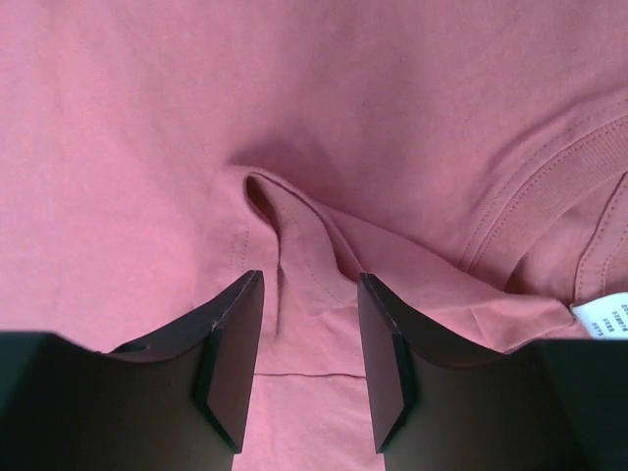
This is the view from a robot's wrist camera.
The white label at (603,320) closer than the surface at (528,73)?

no

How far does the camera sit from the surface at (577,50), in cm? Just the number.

12.2

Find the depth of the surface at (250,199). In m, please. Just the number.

0.175

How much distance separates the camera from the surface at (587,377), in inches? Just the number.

1.3

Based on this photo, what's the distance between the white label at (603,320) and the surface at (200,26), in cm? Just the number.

20.4

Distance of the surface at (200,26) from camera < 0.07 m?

no

